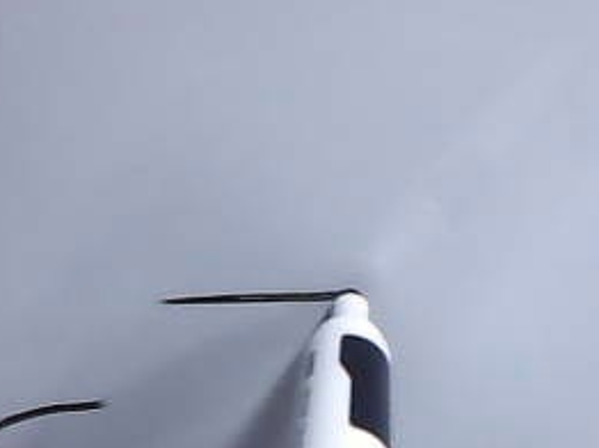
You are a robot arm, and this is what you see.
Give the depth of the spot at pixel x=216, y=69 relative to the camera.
7.5 in
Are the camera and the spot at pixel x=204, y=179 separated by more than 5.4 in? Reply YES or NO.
YES
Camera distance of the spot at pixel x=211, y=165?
7.8 in
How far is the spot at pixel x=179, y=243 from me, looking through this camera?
8.2 in
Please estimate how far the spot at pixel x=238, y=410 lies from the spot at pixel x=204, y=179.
2.1 in
